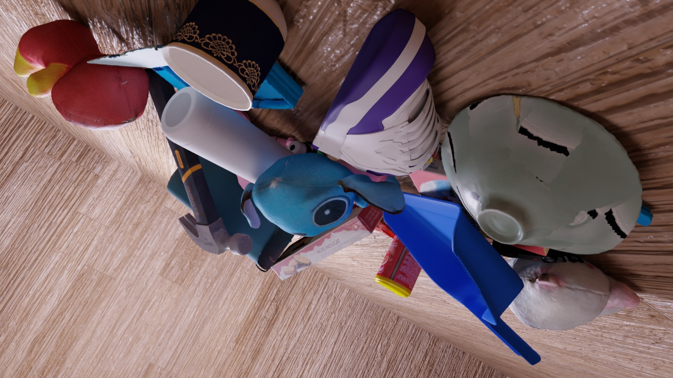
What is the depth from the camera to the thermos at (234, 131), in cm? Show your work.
Edges: (165, 105), (273, 163)
True span across the line of sight ≈ 16.0 cm
Span in pixels = √((273 − 165)² + (163 − 105)²) = 123 px
Focal length ≈ 480 px
Distance from the camera = focal length × true span ÷ span in pixels = 480 × 16.0 ÷ 123 = 62.4 cm
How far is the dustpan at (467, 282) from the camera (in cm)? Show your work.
Edges: (405, 196), (539, 355)
True span across the line of sight ≈ 25.5 cm
Span in pixels = √((539 − 405)² + (355 − 196)²) = 208 px
Distance from the camera = focal length × true span ÷ span in pixels = 480 × 25.5 ÷ 208 = 58.8 cm
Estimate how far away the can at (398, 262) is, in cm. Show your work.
Edges: (398, 238), (377, 283)
True span across the line of sight ≈ 8.7 cm
Span in pixels = √((398 − 377)² + (283 − 238)²) = 50 px
Distance from the camera = focal length × true span ÷ span in pixels = 480 × 8.7 ÷ 50 = 83.5 cm
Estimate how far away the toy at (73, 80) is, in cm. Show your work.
Edges: (22, 35), (138, 117)
True span across the line of sight ≈ 20.4 cm
Span in pixels = √((138 − 22)² + (117 − 35)²) = 142 px
Distance from the camera = focal length × true span ÷ span in pixels = 480 × 20.4 ÷ 142 = 69.0 cm
